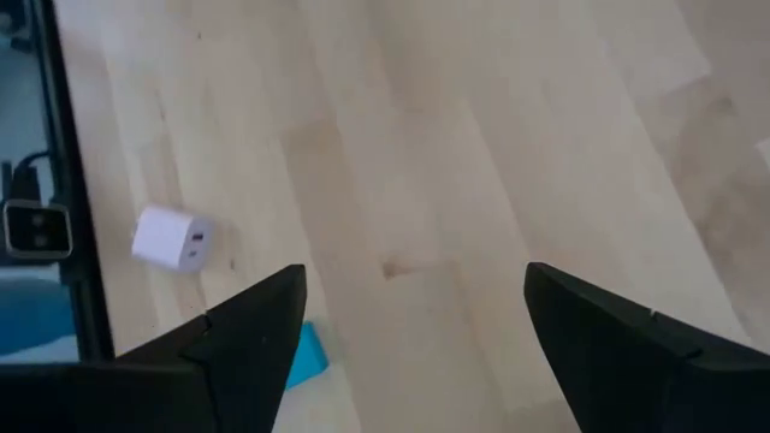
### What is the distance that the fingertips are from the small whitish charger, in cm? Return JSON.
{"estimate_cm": 23.7}

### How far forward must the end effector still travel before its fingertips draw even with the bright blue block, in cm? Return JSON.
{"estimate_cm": 11.2}

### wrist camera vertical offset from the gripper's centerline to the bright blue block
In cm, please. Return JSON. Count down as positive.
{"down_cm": 12.6}

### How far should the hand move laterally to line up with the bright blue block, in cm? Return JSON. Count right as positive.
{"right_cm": -5.9}

